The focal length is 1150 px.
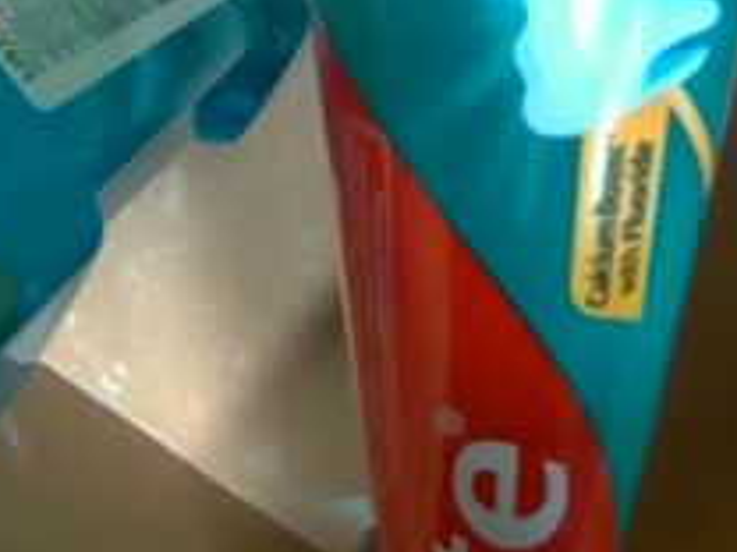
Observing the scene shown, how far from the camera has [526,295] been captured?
2.28 inches

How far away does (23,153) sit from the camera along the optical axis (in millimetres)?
76

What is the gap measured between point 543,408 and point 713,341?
0.438 ft

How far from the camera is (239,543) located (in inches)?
8.03

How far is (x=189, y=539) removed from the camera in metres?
0.196

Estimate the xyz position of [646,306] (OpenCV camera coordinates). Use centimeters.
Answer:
(1.4, 0.2, 5.9)

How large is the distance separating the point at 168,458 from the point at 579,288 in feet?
0.524

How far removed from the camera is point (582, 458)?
6.3 cm

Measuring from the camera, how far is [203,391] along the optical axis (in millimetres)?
203

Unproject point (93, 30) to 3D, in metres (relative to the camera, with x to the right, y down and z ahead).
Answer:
(-0.022, -0.020, 0.093)

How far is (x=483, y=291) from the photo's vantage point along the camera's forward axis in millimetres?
58

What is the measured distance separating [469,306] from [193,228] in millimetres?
136

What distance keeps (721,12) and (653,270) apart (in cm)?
1.4

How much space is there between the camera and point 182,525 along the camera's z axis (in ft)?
0.652

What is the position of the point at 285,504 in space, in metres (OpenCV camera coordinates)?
(-0.014, 0.040, 0.211)

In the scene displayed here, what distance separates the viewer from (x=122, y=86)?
0.095 m
